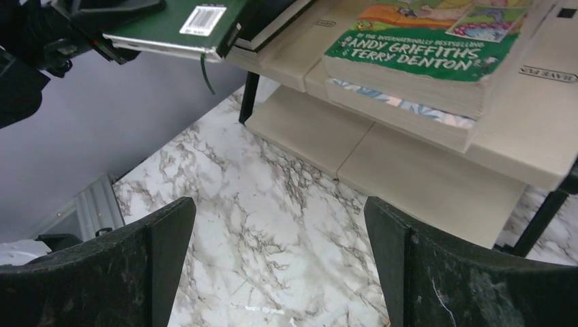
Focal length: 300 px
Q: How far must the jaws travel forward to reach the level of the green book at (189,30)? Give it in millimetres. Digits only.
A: 166
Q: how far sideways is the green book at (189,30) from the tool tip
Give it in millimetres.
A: 77 to the left
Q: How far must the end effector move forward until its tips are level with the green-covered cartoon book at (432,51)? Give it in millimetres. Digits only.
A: 113
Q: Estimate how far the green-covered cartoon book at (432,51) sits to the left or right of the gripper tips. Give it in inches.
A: 4.3 to the right
